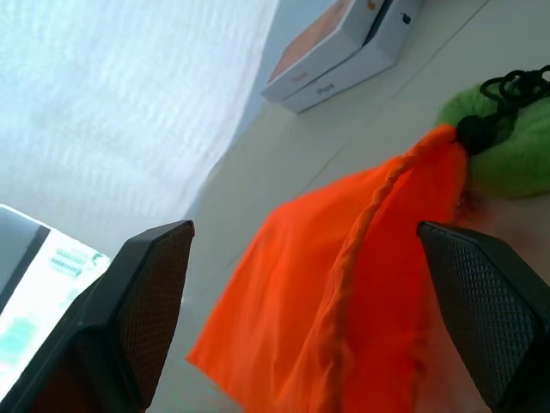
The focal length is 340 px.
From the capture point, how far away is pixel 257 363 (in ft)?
0.546

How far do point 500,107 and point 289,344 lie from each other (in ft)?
0.439

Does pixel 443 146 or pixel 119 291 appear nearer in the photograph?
pixel 119 291

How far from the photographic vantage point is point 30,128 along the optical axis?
0.748 meters

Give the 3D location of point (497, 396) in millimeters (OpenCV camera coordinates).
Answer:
(44, 37, 66)

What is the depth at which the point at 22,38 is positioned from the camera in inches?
26.30

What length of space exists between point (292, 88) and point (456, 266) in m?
0.369

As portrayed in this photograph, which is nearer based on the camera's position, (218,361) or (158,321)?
(158,321)

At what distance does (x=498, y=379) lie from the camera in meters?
0.065

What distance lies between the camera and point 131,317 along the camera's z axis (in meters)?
0.062

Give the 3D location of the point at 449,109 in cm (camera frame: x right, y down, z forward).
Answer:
(8.2, -4.6, 15.7)

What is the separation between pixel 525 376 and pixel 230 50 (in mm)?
774

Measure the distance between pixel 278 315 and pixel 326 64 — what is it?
0.276 meters

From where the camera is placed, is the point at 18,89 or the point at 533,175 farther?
the point at 18,89

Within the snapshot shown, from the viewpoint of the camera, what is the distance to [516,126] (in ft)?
0.427

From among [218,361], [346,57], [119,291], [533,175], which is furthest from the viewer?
[346,57]

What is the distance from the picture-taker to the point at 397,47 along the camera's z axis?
11.99 inches

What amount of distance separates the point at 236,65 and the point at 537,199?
0.711 metres

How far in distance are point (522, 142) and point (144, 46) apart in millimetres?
748

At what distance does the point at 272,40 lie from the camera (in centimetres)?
72.6

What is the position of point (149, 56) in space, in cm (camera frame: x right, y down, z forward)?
(-26.4, -32.1, 71.2)

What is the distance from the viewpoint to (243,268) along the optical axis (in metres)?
0.256

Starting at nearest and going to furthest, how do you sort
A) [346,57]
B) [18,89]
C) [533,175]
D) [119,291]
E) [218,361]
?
[119,291]
[533,175]
[218,361]
[346,57]
[18,89]
